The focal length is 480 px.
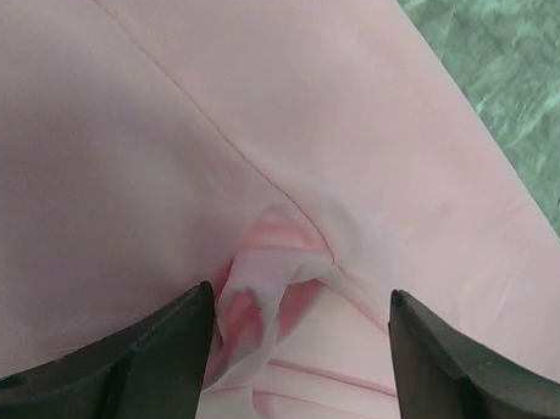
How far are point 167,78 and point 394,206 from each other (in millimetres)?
112

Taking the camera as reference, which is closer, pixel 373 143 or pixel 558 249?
pixel 373 143

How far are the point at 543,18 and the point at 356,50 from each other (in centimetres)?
12.3

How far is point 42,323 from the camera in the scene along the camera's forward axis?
0.145 metres

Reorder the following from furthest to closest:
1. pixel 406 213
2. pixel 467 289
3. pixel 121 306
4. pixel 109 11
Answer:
pixel 467 289
pixel 406 213
pixel 121 306
pixel 109 11

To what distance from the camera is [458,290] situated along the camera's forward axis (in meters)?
0.251

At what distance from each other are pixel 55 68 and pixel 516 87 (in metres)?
0.209

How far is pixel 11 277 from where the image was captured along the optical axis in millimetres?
138

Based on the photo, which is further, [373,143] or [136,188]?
[373,143]

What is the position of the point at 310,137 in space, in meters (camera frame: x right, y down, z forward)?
(0.012, -0.027, 0.179)

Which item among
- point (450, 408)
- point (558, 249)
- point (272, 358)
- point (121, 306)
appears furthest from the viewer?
point (558, 249)

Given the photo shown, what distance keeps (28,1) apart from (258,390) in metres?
0.153

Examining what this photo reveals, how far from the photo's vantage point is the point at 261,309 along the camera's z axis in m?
0.166

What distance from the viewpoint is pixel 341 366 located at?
218 mm

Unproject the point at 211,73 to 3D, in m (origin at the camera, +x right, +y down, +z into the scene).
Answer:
(-0.021, -0.042, 0.154)

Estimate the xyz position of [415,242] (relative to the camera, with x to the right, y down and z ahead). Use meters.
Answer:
(0.065, 0.016, 0.224)

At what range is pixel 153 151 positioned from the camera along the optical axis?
15.0 centimetres

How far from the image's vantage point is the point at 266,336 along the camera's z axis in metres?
0.173

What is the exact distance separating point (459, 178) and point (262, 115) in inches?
4.50

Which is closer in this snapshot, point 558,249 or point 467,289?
point 467,289

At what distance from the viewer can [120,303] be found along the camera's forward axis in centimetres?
15.7

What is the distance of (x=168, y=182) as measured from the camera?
155mm

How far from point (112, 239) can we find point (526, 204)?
22.7 cm
